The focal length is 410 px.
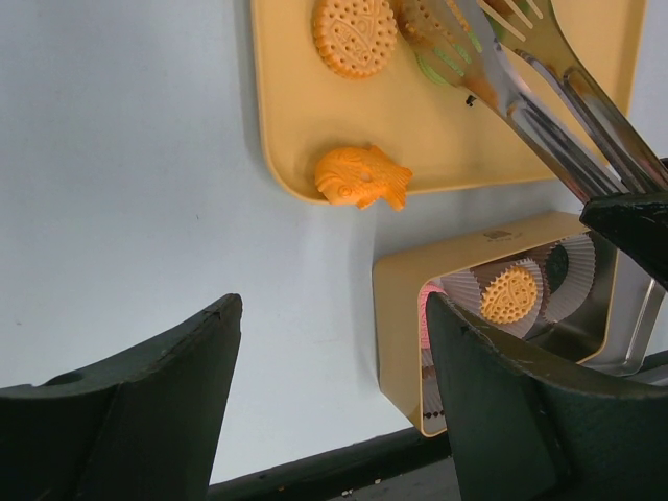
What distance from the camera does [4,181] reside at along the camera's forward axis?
17.4 centimetres

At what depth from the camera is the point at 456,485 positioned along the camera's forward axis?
1.220 ft

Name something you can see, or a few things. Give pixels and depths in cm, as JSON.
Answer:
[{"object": "tin", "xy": [402, 313], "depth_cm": 24.9}]

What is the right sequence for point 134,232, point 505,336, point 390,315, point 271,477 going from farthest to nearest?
point 271,477, point 390,315, point 134,232, point 505,336

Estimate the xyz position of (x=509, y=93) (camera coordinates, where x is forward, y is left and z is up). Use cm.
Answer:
(20.7, -8.8, 8.2)

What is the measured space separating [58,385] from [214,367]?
51 mm

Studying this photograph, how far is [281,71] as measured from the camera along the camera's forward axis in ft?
0.693

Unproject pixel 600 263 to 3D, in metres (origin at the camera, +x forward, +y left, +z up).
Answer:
(0.321, -0.209, -0.008)

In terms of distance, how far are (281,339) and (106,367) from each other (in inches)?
6.90

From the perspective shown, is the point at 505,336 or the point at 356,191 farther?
the point at 356,191

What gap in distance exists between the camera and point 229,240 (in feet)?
0.737

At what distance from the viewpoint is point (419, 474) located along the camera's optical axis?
346 mm

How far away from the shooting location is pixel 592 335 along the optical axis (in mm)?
337

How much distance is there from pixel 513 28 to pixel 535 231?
0.141 m

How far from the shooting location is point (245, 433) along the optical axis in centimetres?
26.1

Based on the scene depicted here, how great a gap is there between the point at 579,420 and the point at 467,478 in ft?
0.202

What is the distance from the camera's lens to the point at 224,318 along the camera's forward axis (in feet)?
0.424
